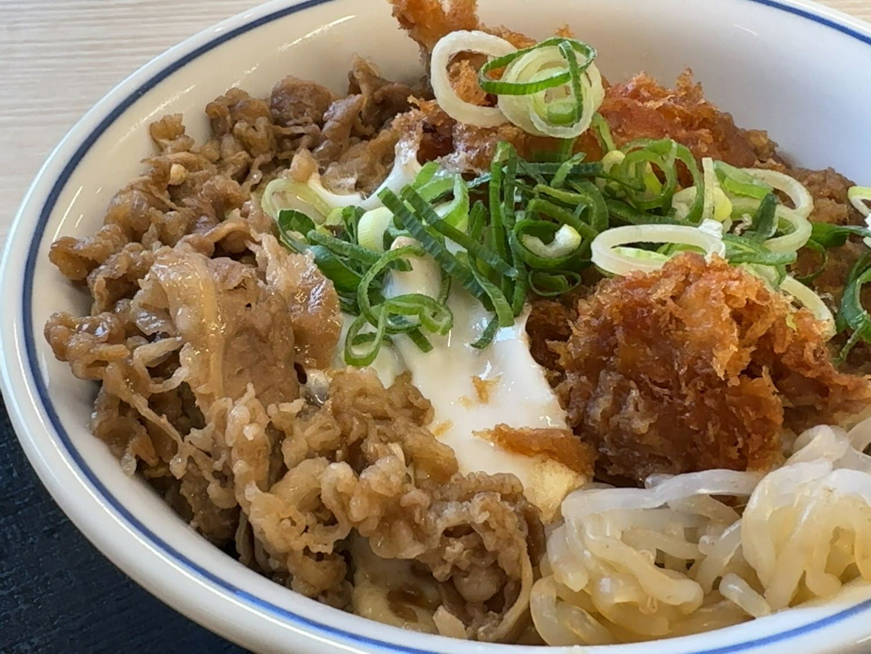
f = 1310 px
Looking at this photo, what's the depth of the sliced scallion ring at (647,235), in cm? Reply in plain English.

Its depth is about 21.4 centimeters.

Distance from camera to the chopped green onion at (430,240): does it exceed 40 centimeters?

No.

Please tell me the depth of the point at (605,476) as seen from the camera. Give it in cm. Reply in plain English.

Approximately 20.5 centimeters.

How far is the point at (484,314) from where the picture was taken, in cm? Reply in plain English.

Estimated at 21.7 centimeters.

Looking at this photo, what's the depth of the point at (632,554), in cm? Reply in plain English.

The camera is 18.4 centimeters from the point at (632,554).

